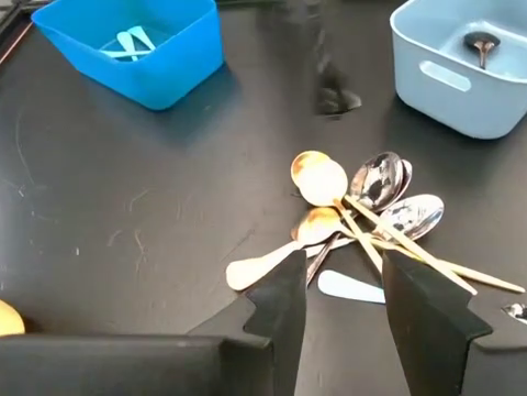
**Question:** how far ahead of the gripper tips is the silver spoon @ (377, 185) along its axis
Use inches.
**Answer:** The silver spoon @ (377, 185): 6.5 in.

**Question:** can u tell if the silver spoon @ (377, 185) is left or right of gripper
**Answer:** Should be right.

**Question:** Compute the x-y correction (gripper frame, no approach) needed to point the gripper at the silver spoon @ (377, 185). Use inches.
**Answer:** Move the gripper 1.6 in to the right and 1.0 in down.

